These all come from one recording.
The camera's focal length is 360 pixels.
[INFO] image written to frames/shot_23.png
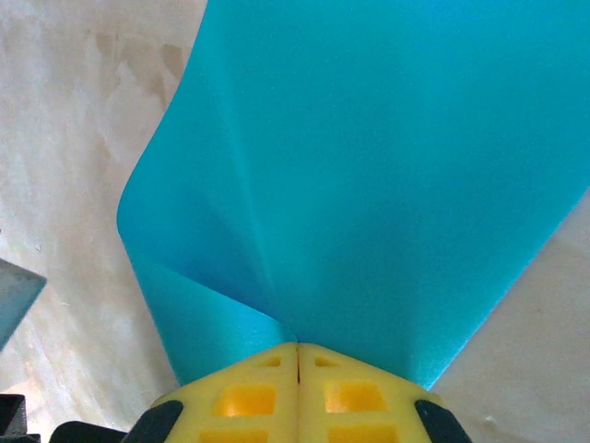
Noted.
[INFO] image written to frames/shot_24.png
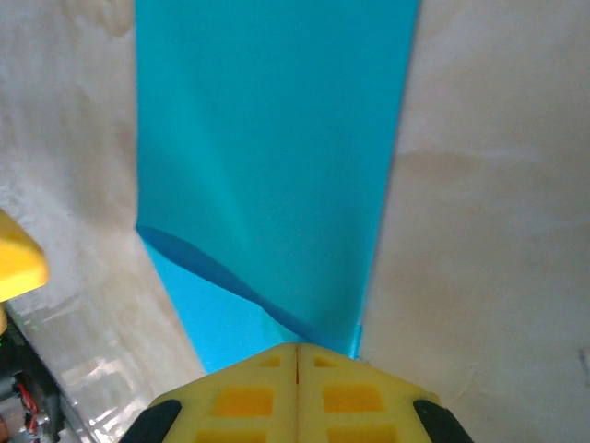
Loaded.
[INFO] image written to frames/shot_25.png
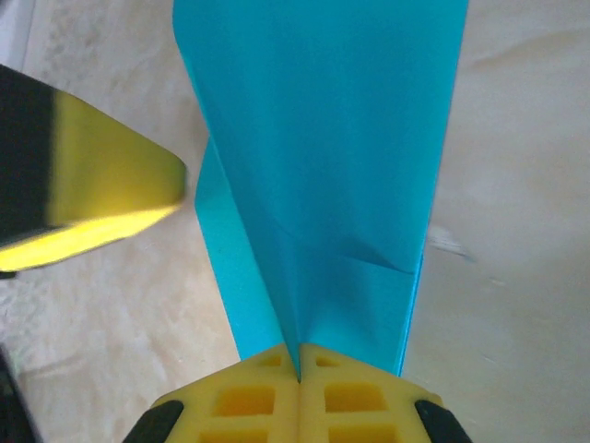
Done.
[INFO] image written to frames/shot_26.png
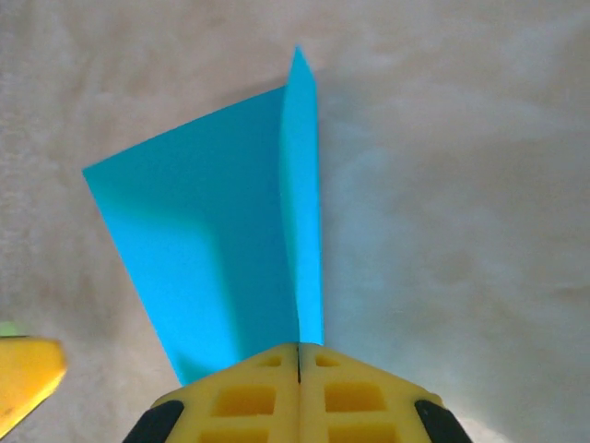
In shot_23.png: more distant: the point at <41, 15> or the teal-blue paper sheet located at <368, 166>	The point at <41, 15>.
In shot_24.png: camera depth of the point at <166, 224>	13.5cm.
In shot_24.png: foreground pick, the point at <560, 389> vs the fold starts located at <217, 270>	The point at <560, 389>.
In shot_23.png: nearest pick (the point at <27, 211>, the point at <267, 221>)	The point at <267, 221>.
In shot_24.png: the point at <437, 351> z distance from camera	7.6cm.
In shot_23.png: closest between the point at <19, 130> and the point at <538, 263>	The point at <538, 263>.
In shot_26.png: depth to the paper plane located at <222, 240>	10.6cm.
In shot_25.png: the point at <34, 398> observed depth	28.7cm.
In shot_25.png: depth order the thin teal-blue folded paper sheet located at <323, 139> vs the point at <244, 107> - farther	The point at <244, 107>.
